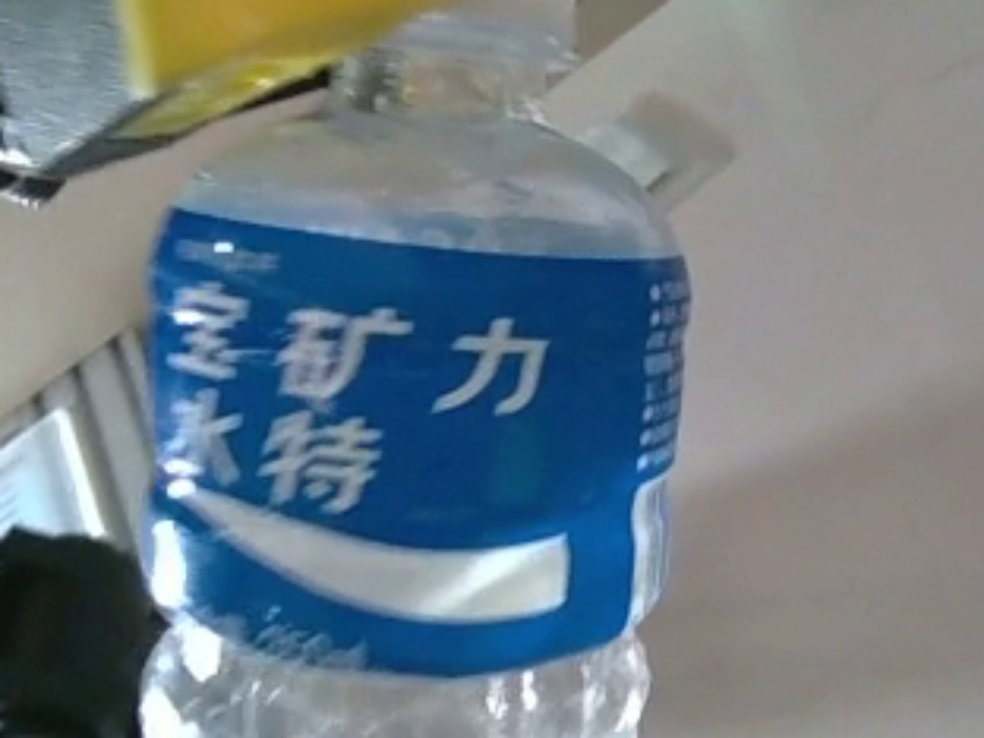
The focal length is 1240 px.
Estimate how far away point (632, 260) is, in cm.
13.2
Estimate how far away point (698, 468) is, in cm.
55.5
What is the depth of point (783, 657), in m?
0.49
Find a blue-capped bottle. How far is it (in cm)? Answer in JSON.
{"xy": [427, 304], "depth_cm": 12.1}
